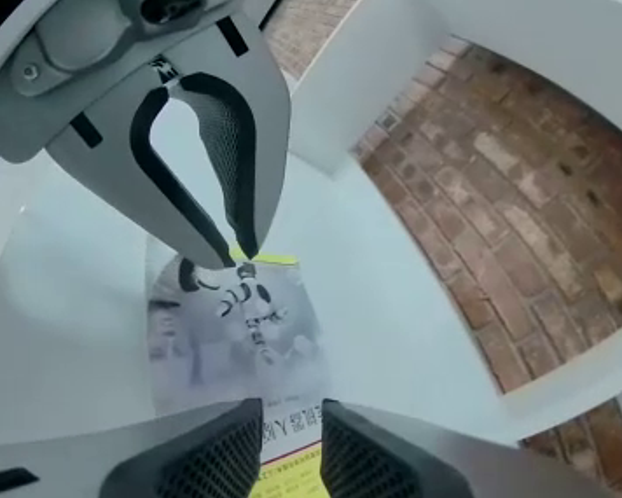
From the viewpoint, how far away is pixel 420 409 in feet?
1.020

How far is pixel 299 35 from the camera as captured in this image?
4.564 feet

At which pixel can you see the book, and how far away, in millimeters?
[229, 329], 214 millimeters

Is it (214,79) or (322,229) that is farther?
(322,229)

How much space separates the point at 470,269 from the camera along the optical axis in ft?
1.674

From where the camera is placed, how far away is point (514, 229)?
1.496 feet

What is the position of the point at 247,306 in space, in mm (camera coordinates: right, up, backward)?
(-61, -55, -243)

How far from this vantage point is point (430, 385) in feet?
1.173

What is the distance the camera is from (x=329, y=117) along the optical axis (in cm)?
66.5

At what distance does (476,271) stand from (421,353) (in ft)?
0.759

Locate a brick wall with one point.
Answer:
(554, 198)

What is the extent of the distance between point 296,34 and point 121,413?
6.477ft

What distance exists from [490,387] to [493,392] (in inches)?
0.41

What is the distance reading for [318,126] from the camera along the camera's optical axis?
26.64 inches

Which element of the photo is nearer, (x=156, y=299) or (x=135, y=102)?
(x=135, y=102)

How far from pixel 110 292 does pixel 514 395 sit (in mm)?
504

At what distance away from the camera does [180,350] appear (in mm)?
175

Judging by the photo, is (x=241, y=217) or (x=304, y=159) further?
(x=304, y=159)

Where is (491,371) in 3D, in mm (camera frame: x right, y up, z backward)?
(352, -229, -428)
